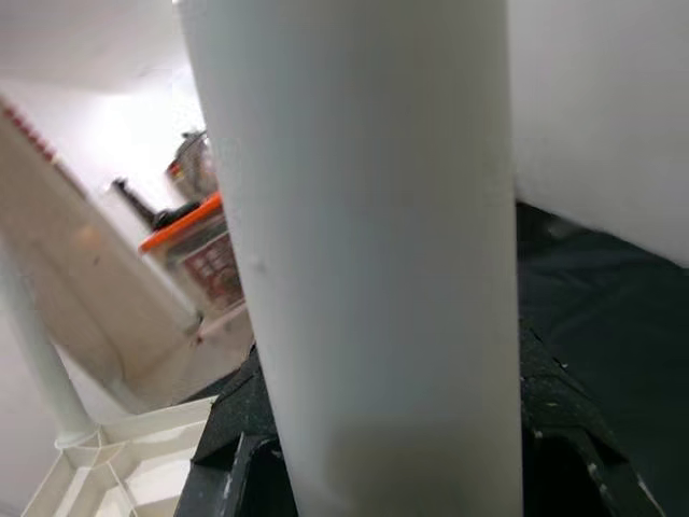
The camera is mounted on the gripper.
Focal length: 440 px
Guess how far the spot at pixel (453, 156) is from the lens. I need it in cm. 5
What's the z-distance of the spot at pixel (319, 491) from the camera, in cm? 6
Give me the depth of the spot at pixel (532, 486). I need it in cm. 6
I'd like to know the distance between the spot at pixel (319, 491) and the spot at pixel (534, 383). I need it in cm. 4
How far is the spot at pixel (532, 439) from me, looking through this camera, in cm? 6
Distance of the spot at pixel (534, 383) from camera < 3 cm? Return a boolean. False
